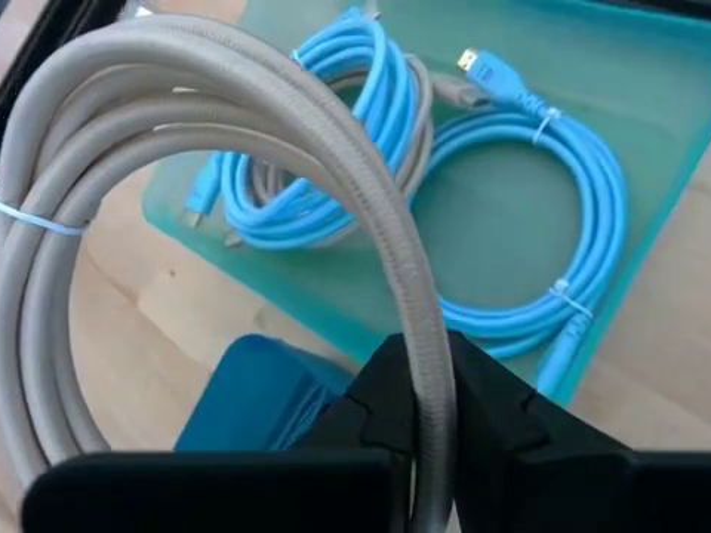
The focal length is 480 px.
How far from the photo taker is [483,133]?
26.4 centimetres

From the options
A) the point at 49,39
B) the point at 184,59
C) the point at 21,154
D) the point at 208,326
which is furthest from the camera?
the point at 49,39

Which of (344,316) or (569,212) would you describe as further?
(344,316)

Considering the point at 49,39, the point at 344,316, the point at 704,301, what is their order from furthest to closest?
the point at 49,39
the point at 344,316
the point at 704,301

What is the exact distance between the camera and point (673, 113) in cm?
23.4

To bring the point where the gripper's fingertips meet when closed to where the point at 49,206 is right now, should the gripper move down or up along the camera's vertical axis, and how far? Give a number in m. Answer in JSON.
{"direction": "up", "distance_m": 0.034}

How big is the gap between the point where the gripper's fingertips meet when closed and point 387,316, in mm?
166

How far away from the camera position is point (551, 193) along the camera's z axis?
0.826ft

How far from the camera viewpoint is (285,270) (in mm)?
313

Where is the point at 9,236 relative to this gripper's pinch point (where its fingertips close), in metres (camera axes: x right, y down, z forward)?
(-0.097, -0.027, 0.008)

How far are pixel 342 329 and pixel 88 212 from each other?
183 millimetres

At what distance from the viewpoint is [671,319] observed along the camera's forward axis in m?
0.217

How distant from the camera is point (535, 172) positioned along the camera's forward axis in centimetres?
25.8

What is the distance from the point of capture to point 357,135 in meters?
0.079

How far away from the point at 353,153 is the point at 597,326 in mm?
193

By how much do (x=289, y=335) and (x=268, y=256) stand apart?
5.5 centimetres

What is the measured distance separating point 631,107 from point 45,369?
0.904 ft

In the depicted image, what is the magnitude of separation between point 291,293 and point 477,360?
0.751 feet

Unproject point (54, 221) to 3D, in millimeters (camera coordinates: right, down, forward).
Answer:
(-73, -11, 118)

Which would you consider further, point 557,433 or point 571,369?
point 571,369

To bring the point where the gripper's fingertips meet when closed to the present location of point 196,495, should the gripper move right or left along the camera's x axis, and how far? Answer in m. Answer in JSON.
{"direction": "left", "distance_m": 0.026}

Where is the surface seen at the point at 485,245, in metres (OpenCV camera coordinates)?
(0.071, -0.012, 0.261)

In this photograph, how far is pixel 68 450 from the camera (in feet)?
0.401

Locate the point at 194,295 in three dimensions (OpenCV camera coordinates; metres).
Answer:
(-0.113, 0.020, 0.342)

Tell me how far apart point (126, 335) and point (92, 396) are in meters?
0.053

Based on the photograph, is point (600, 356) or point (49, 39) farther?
point (49, 39)

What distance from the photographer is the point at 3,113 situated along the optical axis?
46.6 centimetres
